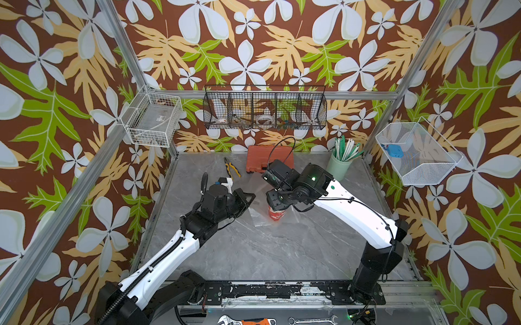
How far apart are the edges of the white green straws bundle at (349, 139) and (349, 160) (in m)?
0.108
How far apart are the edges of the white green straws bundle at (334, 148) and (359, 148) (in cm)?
12.1
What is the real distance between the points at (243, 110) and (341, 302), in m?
0.924
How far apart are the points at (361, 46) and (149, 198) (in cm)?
118.1
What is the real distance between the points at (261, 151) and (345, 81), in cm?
55.9
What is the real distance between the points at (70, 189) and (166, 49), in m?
0.627
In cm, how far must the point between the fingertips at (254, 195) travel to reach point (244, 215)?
8.8
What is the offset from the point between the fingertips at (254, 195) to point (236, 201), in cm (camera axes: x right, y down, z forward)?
-5.9, 1.1, -9.4
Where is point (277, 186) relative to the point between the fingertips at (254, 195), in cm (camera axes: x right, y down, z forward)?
6.6, -4.9, -23.3
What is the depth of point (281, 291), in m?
0.762
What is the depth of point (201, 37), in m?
0.781
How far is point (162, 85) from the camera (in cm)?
93.7
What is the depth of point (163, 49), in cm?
81.5
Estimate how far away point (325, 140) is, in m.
1.202
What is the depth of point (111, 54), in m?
0.742
